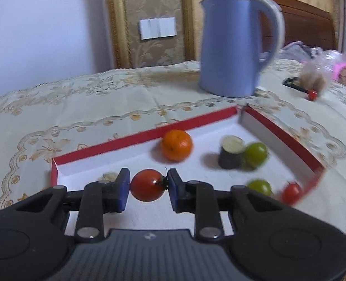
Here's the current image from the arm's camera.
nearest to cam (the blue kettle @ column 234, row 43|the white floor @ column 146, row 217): The white floor
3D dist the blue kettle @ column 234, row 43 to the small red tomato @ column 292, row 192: 12.6 inches
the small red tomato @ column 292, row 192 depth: 8.2 inches
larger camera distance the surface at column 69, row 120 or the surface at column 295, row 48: The surface at column 295, row 48
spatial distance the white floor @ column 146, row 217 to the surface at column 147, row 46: 32.5 inches
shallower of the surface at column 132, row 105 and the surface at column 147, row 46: The surface at column 132, row 105
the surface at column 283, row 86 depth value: 20.2 inches
